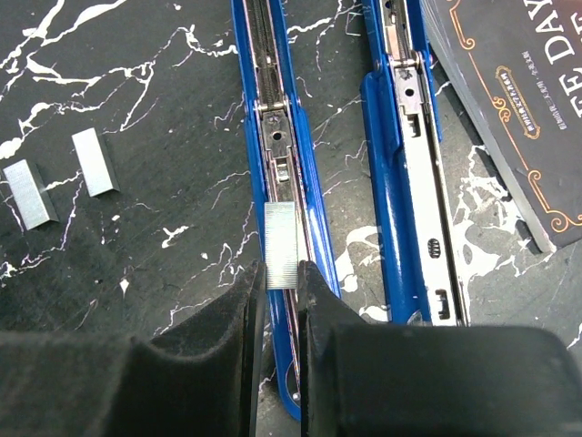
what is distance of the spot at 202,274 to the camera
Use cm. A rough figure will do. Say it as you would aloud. twenty centimetres
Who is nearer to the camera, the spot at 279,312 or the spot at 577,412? the spot at 577,412
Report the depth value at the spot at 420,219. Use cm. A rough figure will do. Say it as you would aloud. seventeen centimetres
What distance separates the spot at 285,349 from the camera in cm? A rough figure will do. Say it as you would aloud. eighteen centimetres
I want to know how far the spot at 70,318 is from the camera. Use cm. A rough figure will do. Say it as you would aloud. twenty centimetres
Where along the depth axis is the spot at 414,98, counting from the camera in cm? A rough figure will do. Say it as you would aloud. eighteen centimetres
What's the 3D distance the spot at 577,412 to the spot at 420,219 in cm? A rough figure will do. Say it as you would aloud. fourteen centimetres
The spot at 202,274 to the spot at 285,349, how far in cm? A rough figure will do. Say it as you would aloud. six centimetres
